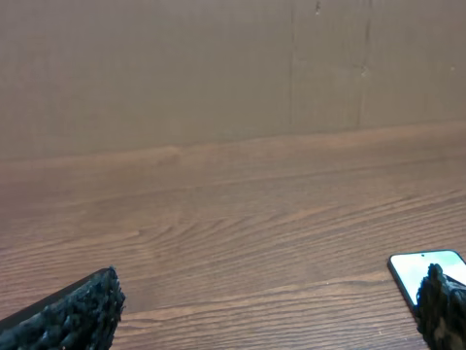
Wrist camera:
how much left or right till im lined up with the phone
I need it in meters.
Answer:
Right 0.133 m
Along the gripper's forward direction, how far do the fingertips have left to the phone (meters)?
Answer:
0.174 m
